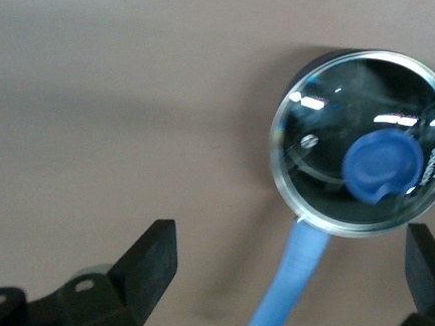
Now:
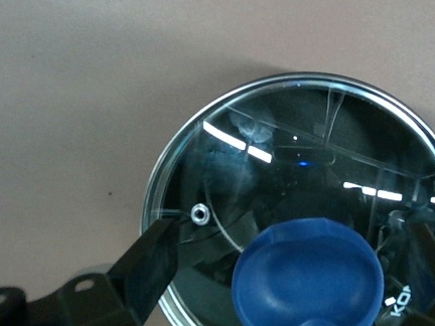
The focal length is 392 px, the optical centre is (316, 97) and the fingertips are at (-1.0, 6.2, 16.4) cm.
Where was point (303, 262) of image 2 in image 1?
[378, 154]
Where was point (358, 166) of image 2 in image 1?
[388, 103]
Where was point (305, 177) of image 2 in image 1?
[362, 115]
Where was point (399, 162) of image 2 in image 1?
[411, 99]
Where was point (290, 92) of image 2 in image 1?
[345, 63]
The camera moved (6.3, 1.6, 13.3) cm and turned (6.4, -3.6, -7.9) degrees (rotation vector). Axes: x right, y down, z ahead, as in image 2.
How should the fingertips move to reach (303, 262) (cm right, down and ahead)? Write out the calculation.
In image 1: (378, 154)
Lens distortion: small
With the camera's turn undone = (378, 154) rotated by (-6.4, 3.6, 7.9) degrees = (393, 211)
Parallax in x = 393 - 303 = 90 px
Pixels from centre = 393 - 316 = 77 px
Depth = (focal length × move right - pixels from centre × move ahead) / parallax = (392 × 6.3 - 77 × 13.3) / 90 = (2469.6 - 1024.1) / 90 = 1445.5 / 90 = 16.1 cm
Right of the camera = (x - centre x) × depth / focal length = (303 - 316) × 16.1 / 392 = -0.5 cm
Down from the camera = (y - centre y) × depth / focal length = (262 - 97) × 16.1 / 392 = 6.8 cm
From the fingertips = (right, down, depth) - fingertips = (-0.5, 6.8, 16.1) - (-1.0, 6.2, 16.4) = (0.5, 0.6, -0.3) cm
Would closing now pinch that exact spot? yes
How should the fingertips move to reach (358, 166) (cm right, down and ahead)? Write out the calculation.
In image 1: (388, 103)
Lens distortion: small
With the camera's turn undone = (388, 103) rotated by (-6.4, 3.6, 7.9) degrees = (410, 159)
Parallax in x = 410 - 358 = 52 px
Pixels from centre = 410 - 316 = 94 px
Depth = (focal length × move right - pixels from centre × move ahead) / parallax = (392 × 6.3 - 94 × 13.3) / 52 = (2469.6 - 1250.2) / 52 = 1219.4 / 52 = 23.5 cm
Right of the camera = (x - centre x) × depth / focal length = (358 - 316) × 23.5 / 392 = 2.5 cm
Down from the camera = (y - centre y) × depth / focal length = (166 - 97) × 23.5 / 392 = 4.1 cm
From the fingertips = (right, down, depth) - fingertips = (2.5, 4.1, 23.5) - (-1.0, 6.2, 16.4) = (3.5, -2.1, 7.1) cm
Would closing now pinch that exact spot? no
